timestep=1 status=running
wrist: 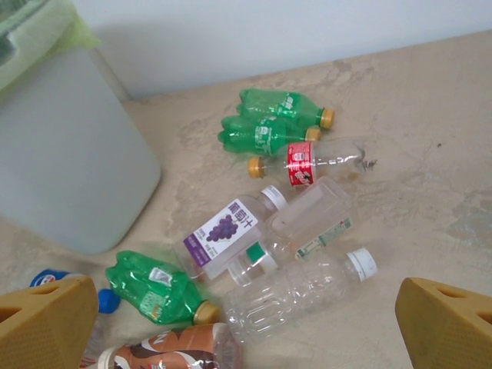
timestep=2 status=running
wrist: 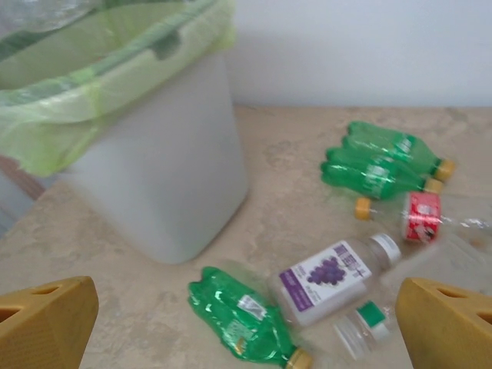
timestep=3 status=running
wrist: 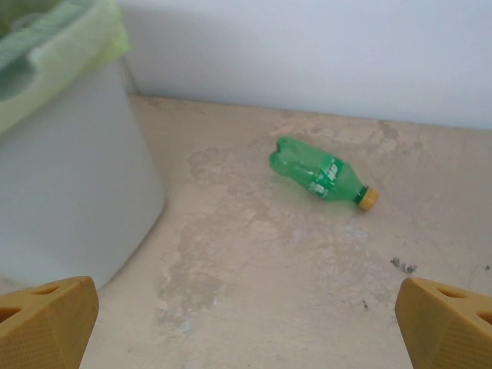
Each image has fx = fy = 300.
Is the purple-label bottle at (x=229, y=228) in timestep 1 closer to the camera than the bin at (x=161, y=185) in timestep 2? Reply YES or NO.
NO.

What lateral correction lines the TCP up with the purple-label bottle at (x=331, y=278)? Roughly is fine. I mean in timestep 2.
Right: 10 cm.

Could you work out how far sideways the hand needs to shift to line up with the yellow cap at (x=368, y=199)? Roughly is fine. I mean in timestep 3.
Right: 17 cm.

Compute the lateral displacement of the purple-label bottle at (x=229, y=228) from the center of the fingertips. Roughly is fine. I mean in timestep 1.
Left: 2 cm.

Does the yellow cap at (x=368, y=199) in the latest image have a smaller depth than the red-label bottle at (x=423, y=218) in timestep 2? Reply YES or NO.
NO.

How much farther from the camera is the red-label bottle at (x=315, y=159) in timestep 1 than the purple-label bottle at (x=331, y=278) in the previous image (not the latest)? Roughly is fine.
5 cm.

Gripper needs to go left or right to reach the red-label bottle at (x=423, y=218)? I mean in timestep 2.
Right.

